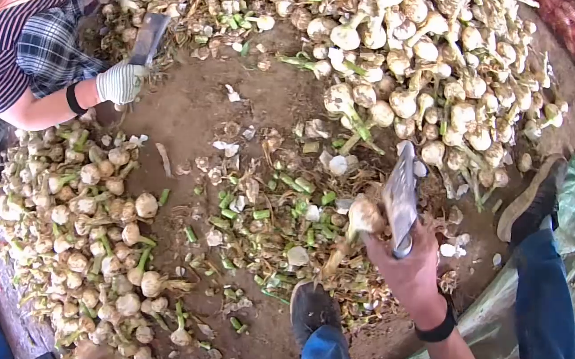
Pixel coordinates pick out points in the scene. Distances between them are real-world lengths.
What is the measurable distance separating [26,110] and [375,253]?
28.57 inches

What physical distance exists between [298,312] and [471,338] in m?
0.467

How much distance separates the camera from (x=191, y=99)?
58.4 centimetres

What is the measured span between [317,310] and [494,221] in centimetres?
44.6

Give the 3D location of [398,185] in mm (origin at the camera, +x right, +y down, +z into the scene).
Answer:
(97, 3, 224)

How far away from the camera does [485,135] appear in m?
0.422

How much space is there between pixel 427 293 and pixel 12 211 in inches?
40.20

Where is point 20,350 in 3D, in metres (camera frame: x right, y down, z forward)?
(-1.611, 1.012, 0.800)

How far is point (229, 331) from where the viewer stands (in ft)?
1.868

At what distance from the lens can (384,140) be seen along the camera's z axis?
1.750 ft

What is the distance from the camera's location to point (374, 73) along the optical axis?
1.528 feet

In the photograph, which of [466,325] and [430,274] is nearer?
[430,274]

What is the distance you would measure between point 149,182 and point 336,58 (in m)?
0.504

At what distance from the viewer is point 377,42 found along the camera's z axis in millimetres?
439

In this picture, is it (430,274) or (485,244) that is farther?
(485,244)

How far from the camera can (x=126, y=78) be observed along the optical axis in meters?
0.477

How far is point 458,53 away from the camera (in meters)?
0.404

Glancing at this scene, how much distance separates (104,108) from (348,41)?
2.214 ft

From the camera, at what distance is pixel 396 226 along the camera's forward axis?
0.859 ft

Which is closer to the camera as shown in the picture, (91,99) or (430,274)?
(430,274)

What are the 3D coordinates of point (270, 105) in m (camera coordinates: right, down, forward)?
(-0.032, -0.154, 0.554)
